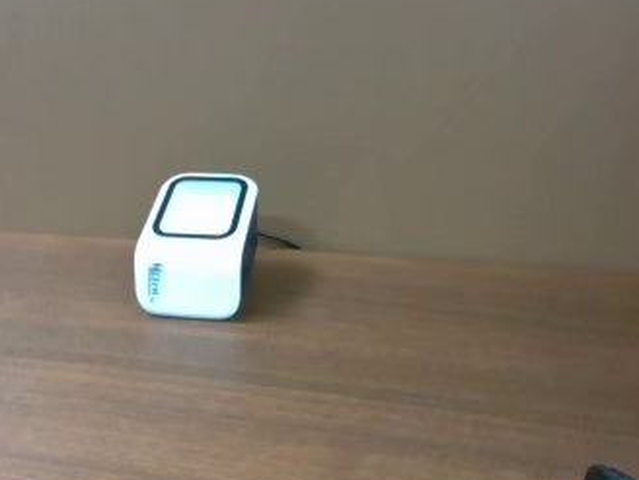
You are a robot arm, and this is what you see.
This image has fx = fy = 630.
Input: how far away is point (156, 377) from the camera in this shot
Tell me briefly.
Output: Close to 43.7 cm.
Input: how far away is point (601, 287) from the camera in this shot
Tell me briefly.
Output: Close to 57.2 cm.
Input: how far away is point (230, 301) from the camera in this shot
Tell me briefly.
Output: Close to 50.2 cm.
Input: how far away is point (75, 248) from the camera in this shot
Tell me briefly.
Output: Close to 64.2 cm.
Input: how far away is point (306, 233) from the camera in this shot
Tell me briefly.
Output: Close to 64.0 cm.
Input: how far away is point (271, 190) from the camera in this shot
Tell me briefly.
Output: Close to 62.6 cm.
